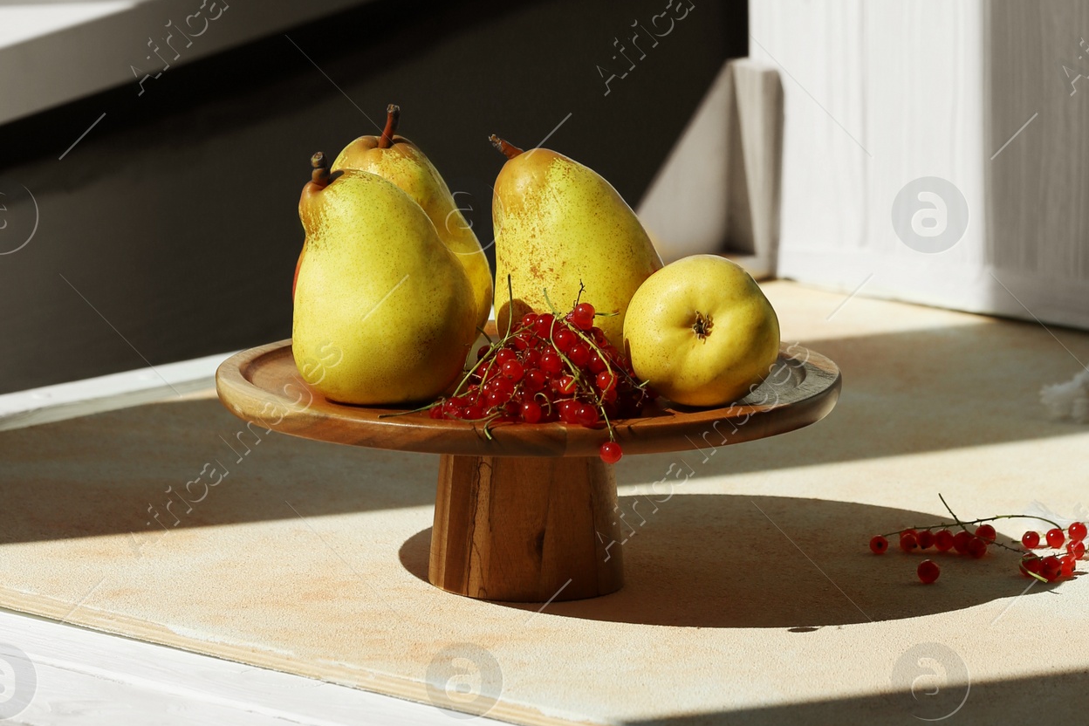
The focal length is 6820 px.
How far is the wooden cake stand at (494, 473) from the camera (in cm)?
284.5
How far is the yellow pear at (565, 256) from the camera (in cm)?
281.9
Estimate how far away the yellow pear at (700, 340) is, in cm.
277.4
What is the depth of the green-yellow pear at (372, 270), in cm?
276.9
